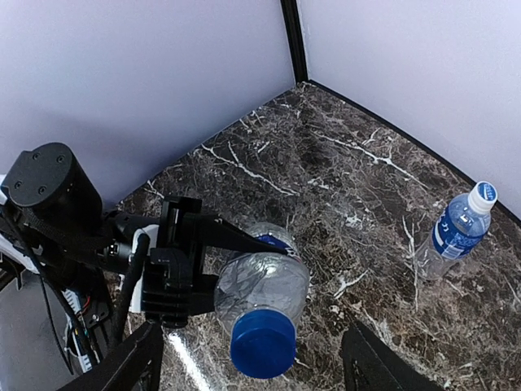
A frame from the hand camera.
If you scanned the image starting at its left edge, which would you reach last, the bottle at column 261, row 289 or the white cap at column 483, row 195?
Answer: The white cap.
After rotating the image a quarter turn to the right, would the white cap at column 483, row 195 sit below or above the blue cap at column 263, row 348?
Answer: Below.
